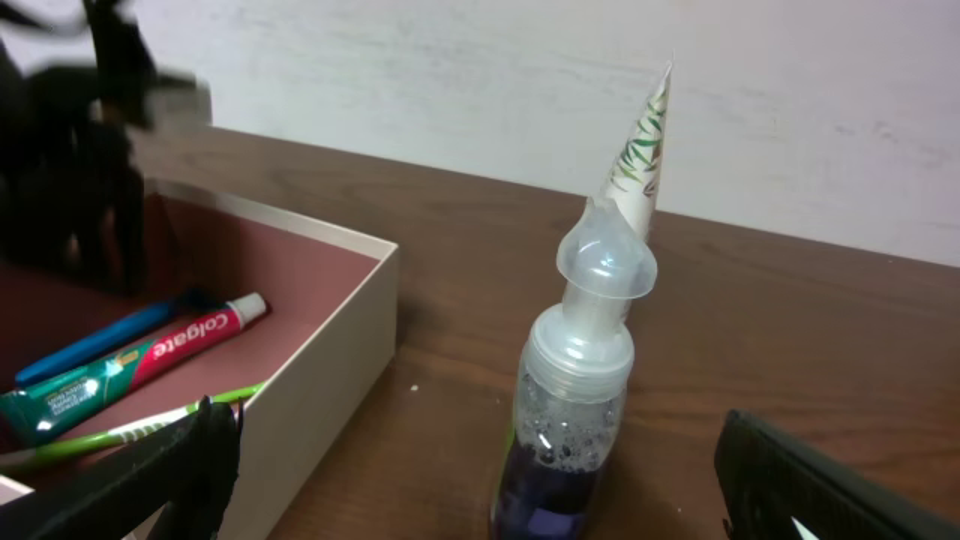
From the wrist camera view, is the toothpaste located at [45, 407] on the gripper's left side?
yes
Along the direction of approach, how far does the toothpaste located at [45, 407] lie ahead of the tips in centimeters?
13.4 centimetres
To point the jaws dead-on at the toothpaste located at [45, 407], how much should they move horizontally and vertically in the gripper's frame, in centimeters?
left by 23.5 centimetres / down by 10.7 centimetres
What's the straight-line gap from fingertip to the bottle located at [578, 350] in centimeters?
8.3 centimetres
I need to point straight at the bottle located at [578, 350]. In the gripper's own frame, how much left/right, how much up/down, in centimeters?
right by 3.5 centimetres / down by 2.5 centimetres
